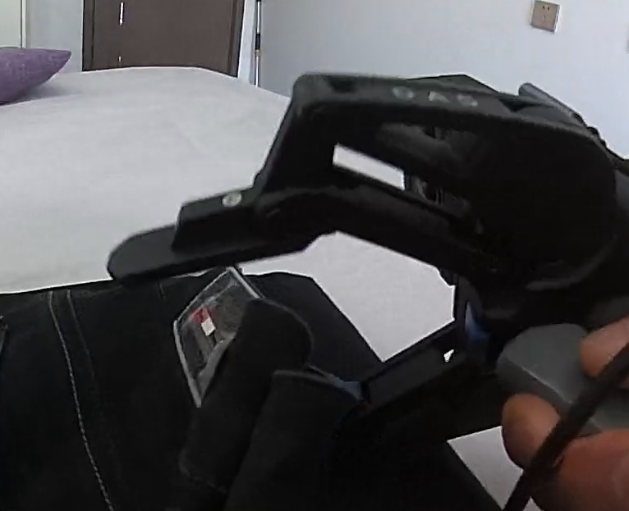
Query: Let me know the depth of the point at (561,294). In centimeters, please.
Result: 12.1 cm
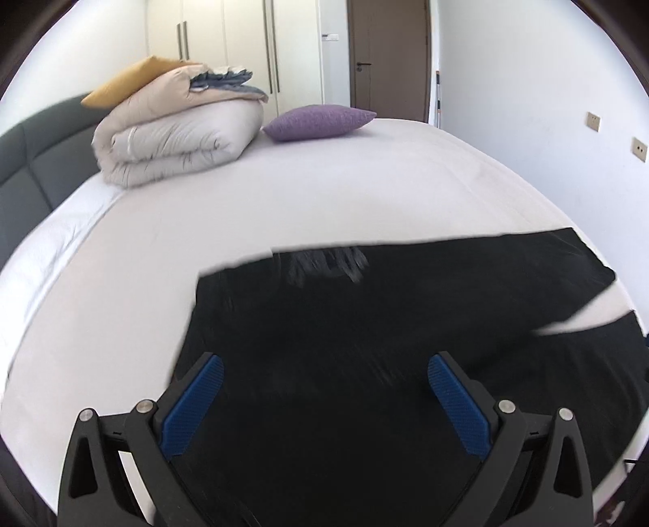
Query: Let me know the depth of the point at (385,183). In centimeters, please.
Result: 49.3 cm
